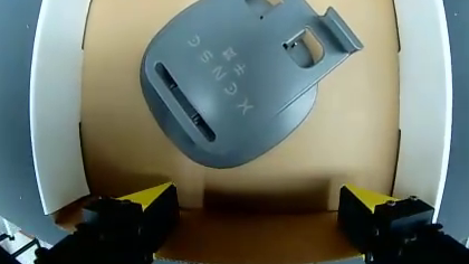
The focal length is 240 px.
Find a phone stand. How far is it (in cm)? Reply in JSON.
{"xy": [229, 81], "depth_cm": 9.0}
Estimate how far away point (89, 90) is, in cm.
11.0
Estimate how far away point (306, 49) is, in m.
0.102
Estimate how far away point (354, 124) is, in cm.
11.5
